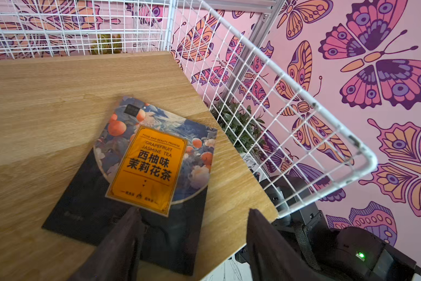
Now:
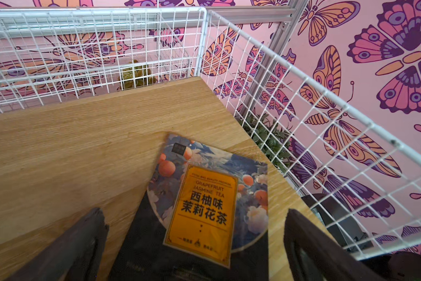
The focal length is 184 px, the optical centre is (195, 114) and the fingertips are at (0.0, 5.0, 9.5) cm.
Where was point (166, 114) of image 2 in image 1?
[127, 81]
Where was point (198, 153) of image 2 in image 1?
[152, 115]
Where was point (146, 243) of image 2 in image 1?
[88, 195]
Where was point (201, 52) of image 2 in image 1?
[173, 27]
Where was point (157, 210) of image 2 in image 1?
[102, 166]
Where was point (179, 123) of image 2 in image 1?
[140, 91]
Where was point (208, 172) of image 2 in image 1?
[159, 134]
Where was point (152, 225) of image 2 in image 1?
[96, 179]
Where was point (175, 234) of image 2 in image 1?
[118, 188]
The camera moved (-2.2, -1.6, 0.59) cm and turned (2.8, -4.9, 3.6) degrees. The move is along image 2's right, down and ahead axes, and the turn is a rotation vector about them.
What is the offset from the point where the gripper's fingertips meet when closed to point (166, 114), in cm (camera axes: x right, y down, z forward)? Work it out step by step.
In image 1: (127, 81)
Lens distortion: small
With the camera's turn undone = (127, 81) rotated by (-2.8, 4.9, -3.6) degrees = (143, 95)
Parallax in x = 143 - 166 = -23 px
Pixels from centre = 143 - 195 = -52 px
Depth = (focal length · move right - pixels from centre · move ahead) / parallax = (184 · (-2.2) - (-52) · 0.59) / (-23) = (-404.8 - (-30.68)) / (-23) = -374.12 / (-23) = 16.3 cm
Right of the camera = (x - centre x) · depth / focal length = (166 - 195) · 16.3 / 184 = -2.6 cm
Down from the camera = (y - centre y) · depth / focal length = (114 - 114) · 16.3 / 184 = 0.0 cm
From the fingertips = (right, down, depth) - fingertips = (-2.6, 0.0, 16.3) - (0.0, 5.0, 9.5) = (-2.6, -5.0, 6.8) cm
Between the fingers? no
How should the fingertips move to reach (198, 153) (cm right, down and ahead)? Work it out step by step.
In image 1: (152, 115)
Lens distortion: small
With the camera's turn undone = (152, 115) rotated by (-2.8, 4.9, -3.6) degrees = (169, 126)
Parallax in x = 169 - 198 = -29 px
Pixels from centre = 169 - 195 = -26 px
Depth = (focal length · move right - pixels from centre · move ahead) / parallax = (184 · (-2.2) - (-26) · 0.59) / (-29) = (-404.8 - (-15.34)) / (-29) = -389.46 / (-29) = 13.4 cm
Right of the camera ≈ 0.2 cm
Down from the camera ≈ 2.6 cm
From the fingertips = (right, down, depth) - fingertips = (0.2, 2.6, 13.4) - (0.0, 5.0, 9.5) = (0.2, -2.4, 3.9) cm
Between the fingers? no
